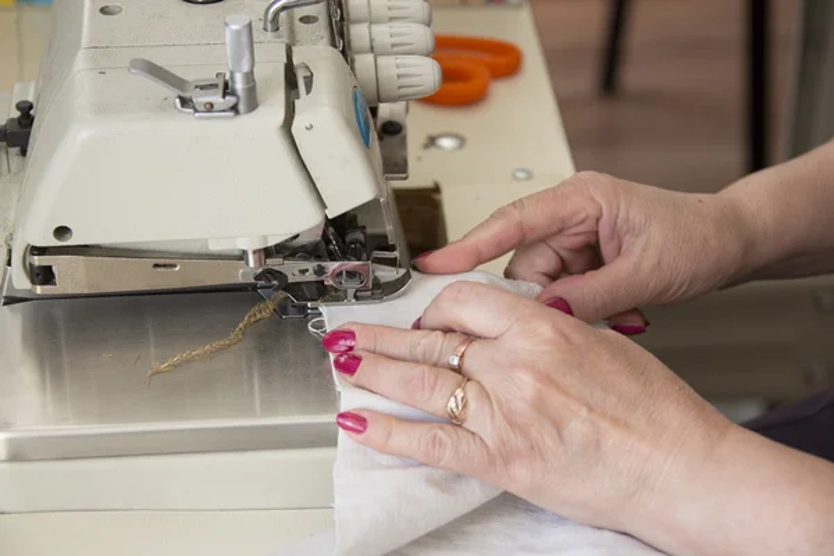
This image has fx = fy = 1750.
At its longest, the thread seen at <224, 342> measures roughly 6.4 cm.
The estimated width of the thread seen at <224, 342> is 0.4 cm.
